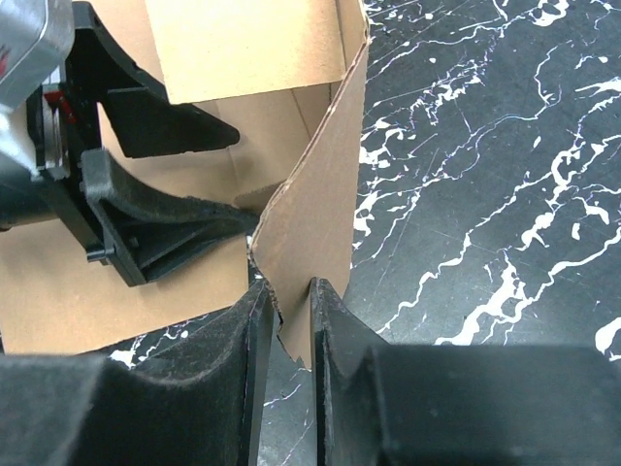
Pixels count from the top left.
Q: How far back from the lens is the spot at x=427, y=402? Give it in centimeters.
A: 3.2 centimeters
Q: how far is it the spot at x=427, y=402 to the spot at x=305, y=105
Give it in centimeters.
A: 31.1 centimeters
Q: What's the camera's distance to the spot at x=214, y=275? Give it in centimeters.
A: 27.2 centimeters
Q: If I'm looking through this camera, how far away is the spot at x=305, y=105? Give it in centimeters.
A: 32.2 centimeters
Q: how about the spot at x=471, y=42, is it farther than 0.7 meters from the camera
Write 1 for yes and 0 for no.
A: 0
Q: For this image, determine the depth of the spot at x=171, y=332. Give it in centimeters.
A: 26.0 centimeters
